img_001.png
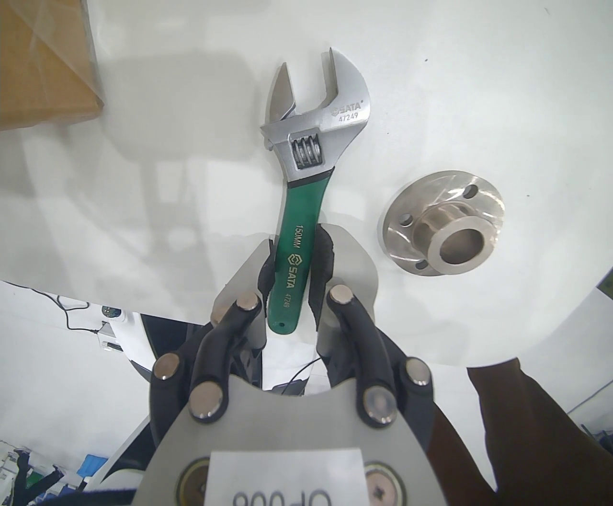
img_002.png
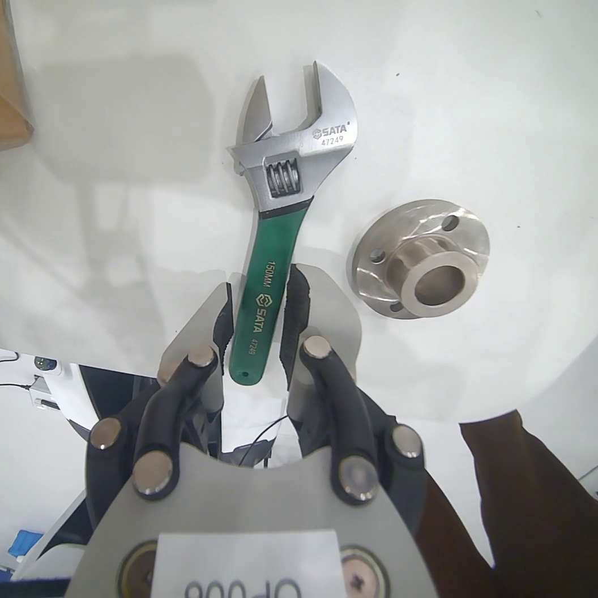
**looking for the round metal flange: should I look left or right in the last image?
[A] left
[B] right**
B

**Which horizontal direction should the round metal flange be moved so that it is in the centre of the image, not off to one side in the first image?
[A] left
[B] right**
A

